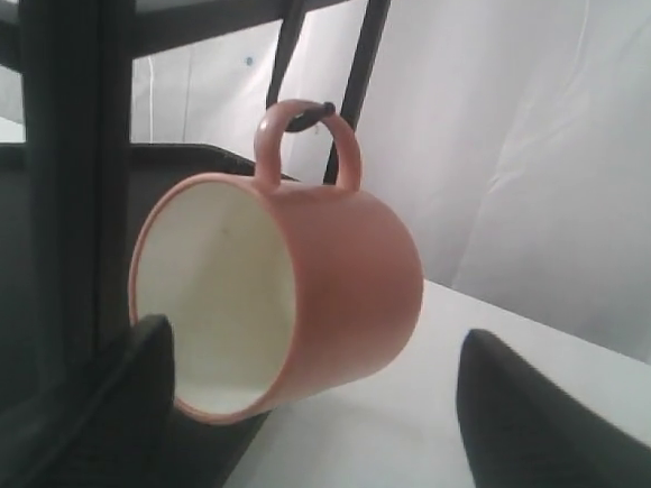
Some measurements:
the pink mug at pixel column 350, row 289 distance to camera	19.2 cm
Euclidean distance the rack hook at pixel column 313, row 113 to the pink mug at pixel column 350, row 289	6.4 cm
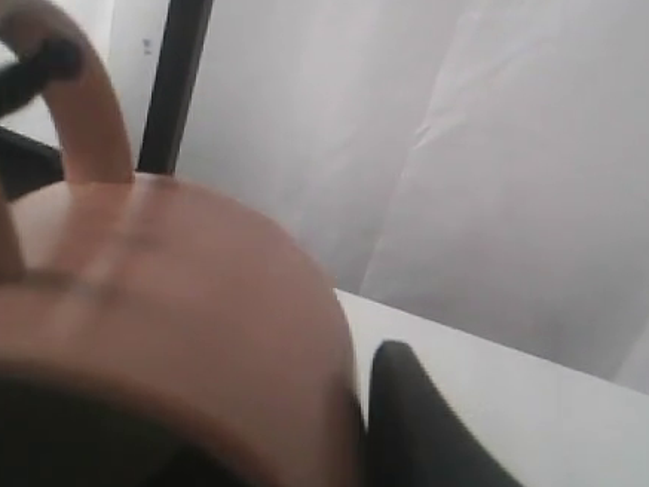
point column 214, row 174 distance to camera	61.0 cm
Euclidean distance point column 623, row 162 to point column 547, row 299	13.9 cm
